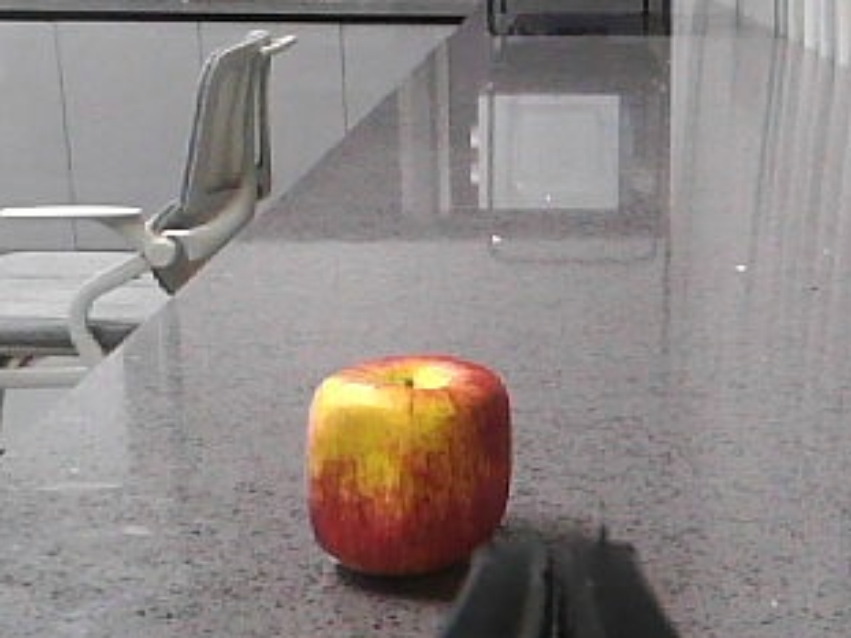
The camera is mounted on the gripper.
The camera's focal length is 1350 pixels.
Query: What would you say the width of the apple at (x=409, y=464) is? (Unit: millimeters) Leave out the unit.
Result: 67
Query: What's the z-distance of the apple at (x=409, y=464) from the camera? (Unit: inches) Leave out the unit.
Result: 16.6
